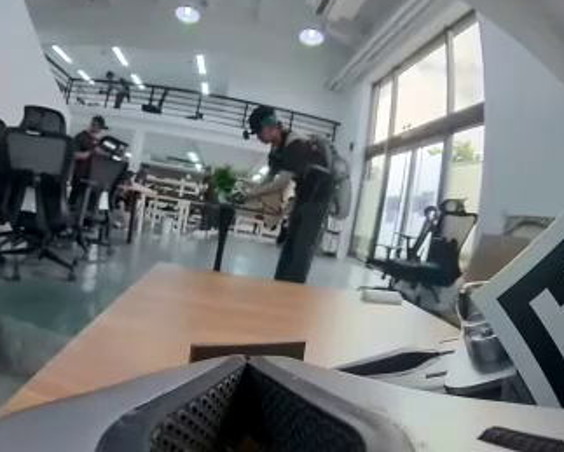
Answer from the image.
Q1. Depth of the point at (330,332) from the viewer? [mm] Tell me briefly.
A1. The z-distance from the camera to the point at (330,332) is 623mm.

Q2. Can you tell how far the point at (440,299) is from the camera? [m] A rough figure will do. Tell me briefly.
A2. Seen from the camera, the point at (440,299) lies at a depth of 2.40m.

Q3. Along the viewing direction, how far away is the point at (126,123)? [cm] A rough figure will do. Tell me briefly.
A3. The point at (126,123) has a depth from the camera of 511cm.

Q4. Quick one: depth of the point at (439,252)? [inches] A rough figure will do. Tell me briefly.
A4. Seen from the camera, the point at (439,252) lies at a depth of 93in.

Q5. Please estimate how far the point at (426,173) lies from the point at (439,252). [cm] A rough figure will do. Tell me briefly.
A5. The point at (426,173) and the point at (439,252) are 229cm apart.

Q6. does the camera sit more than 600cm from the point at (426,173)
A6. no

